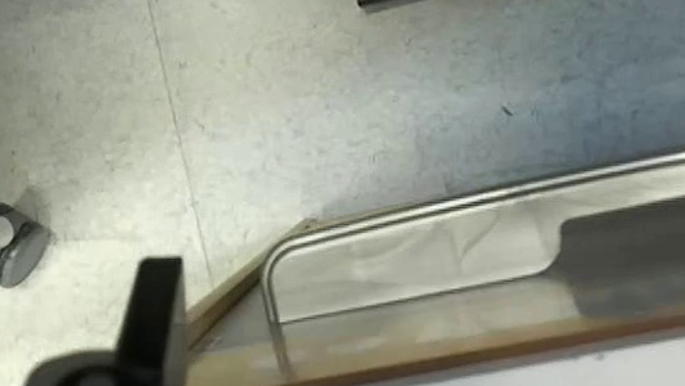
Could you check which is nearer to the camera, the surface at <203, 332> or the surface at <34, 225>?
surface at <203, 332>

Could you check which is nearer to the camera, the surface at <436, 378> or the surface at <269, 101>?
surface at <436, 378>

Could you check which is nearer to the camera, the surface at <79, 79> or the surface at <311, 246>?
surface at <311, 246>

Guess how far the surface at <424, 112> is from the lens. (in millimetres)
792

